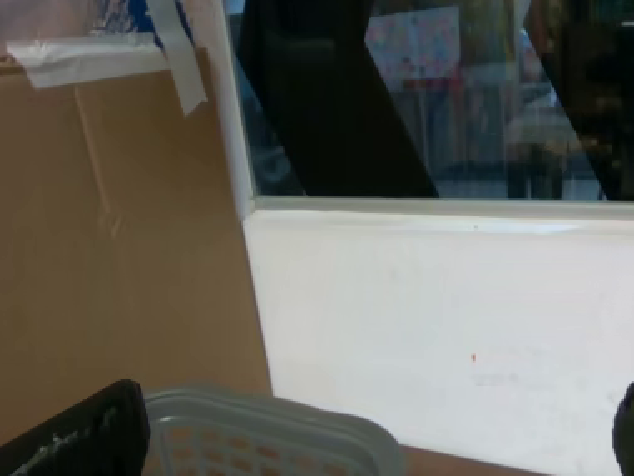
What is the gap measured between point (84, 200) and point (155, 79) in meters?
0.179

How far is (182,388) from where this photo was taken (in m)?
0.550

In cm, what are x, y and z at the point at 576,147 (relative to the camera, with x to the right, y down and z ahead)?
(31.3, -10.9, 61.8)

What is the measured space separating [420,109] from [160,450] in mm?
494

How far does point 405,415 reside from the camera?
2.647 ft

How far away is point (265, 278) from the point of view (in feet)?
2.802

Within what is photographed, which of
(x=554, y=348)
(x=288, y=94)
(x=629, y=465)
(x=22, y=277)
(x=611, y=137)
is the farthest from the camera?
(x=288, y=94)

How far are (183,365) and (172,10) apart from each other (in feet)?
1.499

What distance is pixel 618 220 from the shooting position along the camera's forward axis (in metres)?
0.584

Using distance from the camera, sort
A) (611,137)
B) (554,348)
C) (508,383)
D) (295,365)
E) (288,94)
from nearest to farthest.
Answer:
(611,137) < (554,348) < (508,383) < (288,94) < (295,365)

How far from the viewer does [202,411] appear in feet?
1.754

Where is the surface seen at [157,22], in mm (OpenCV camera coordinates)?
(-194, -266, 679)

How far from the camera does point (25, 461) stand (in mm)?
74

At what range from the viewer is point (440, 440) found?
78.9 cm

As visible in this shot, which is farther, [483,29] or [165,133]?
[165,133]

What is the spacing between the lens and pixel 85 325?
613mm

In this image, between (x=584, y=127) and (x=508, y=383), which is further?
(x=508, y=383)

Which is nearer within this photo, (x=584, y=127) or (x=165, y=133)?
(x=584, y=127)

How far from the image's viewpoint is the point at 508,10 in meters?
0.605

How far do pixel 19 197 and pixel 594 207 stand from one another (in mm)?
622

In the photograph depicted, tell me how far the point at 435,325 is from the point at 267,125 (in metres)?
0.382

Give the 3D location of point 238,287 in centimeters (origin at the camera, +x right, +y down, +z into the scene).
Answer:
(-11.3, 7.2, 82.7)

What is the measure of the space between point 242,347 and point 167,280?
0.188 metres
